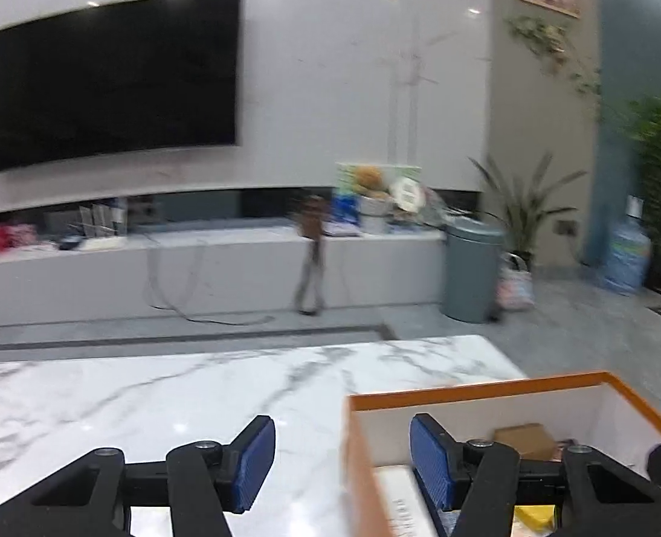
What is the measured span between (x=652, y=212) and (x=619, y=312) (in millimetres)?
807

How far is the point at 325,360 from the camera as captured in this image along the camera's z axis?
0.68m

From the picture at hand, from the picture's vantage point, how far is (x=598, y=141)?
2221 mm

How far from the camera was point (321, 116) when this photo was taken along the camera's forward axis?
6.411 ft

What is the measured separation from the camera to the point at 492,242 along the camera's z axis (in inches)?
68.69

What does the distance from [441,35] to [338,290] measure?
1.32 metres

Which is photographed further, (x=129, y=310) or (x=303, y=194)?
(x=303, y=194)

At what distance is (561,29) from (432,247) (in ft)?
4.88

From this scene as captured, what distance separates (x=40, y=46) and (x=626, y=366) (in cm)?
281.4

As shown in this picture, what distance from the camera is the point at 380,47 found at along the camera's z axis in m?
1.90

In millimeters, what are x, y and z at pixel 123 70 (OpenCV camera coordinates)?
(-879, -865, 1655)

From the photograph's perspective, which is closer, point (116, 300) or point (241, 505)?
point (241, 505)

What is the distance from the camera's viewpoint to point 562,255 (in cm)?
241.9

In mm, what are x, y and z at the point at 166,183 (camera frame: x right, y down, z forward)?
(-737, -393, 1921)

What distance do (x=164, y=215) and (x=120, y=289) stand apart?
0.41 meters

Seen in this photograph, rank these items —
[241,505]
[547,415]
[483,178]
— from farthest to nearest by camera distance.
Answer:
[483,178], [547,415], [241,505]

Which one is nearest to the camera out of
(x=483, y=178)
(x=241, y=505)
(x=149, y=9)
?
(x=241, y=505)

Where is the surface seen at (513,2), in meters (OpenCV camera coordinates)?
(0.936, -1.425, 1.928)

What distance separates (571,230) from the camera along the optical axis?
2380mm

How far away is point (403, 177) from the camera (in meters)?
2.08

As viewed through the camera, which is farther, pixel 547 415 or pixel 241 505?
pixel 547 415

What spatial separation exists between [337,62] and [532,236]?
1253 mm

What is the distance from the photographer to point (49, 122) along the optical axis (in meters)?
1.65
